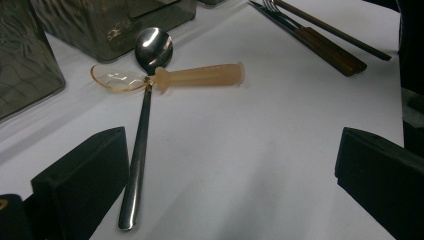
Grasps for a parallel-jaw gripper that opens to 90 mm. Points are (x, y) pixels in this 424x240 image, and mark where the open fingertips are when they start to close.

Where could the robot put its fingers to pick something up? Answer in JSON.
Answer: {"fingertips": [[199, 60], [206, 100]]}

